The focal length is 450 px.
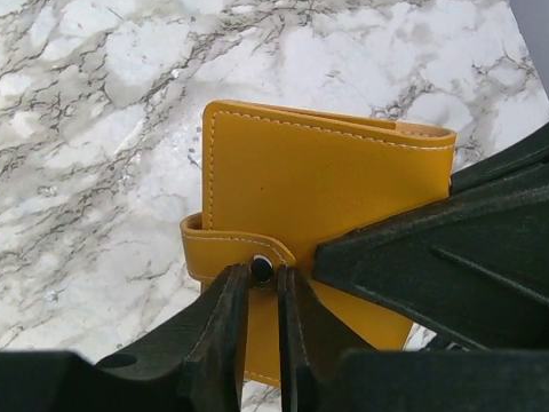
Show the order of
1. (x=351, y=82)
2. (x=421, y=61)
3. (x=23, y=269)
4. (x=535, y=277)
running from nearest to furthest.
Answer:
(x=535, y=277) < (x=23, y=269) < (x=351, y=82) < (x=421, y=61)

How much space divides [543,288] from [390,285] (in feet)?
0.144

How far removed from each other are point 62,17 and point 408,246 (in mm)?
291

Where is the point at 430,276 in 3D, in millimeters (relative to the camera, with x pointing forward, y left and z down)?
(134, -47, 21)

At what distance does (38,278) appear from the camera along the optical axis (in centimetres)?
29.1

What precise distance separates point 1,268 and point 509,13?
0.539 m

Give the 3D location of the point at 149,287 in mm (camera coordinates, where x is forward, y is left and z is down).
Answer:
(318, 89, 58)

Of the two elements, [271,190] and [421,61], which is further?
[421,61]

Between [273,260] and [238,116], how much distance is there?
46mm

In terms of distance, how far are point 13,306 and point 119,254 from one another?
0.071 m

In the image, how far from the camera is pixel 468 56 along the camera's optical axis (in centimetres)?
45.9

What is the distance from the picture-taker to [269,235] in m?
0.144

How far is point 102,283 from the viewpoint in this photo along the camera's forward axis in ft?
1.003

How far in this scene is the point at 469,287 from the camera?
13.3 centimetres

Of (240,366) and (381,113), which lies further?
(381,113)

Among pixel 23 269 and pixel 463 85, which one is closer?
pixel 23 269

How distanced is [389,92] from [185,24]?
0.623 ft

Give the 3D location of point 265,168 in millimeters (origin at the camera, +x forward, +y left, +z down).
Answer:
(136, 3, -11)

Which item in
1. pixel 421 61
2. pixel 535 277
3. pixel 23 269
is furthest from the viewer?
pixel 421 61

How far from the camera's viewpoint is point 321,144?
0.425 ft

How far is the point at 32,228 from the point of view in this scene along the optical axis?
0.292m

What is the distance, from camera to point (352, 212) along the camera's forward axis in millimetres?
135

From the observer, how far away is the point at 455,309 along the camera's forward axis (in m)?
0.137
